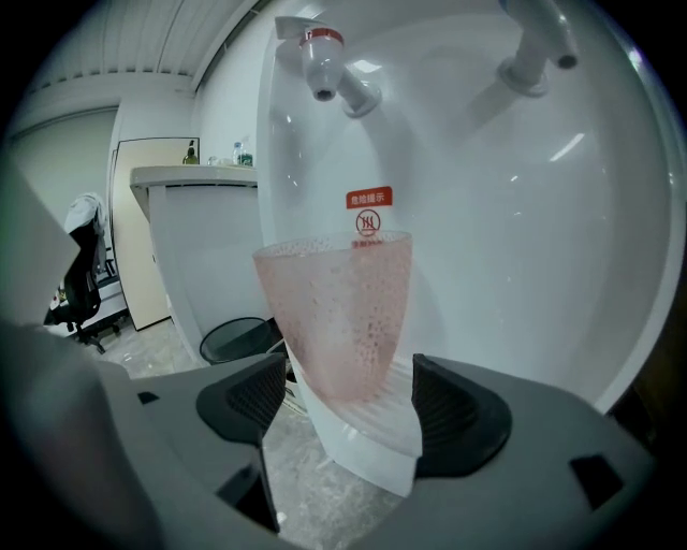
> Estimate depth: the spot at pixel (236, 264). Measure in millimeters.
513 mm
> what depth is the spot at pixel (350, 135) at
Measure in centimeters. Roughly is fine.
10 cm
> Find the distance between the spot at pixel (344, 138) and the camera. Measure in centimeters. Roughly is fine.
10 cm
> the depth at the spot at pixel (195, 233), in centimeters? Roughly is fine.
38 cm
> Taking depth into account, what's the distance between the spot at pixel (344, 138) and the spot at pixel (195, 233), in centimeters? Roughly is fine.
53 cm
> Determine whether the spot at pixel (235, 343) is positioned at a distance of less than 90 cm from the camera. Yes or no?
yes
